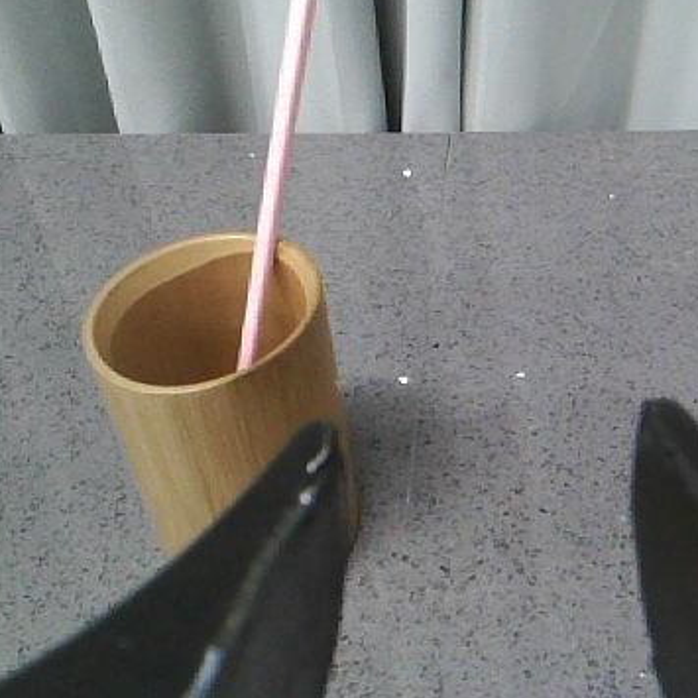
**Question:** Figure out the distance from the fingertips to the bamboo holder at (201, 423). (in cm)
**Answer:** 21.5

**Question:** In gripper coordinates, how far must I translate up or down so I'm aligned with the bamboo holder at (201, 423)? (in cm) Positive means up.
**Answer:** -9.8

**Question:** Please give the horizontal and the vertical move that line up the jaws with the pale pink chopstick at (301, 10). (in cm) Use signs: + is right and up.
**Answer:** [-6.9, +1.9]

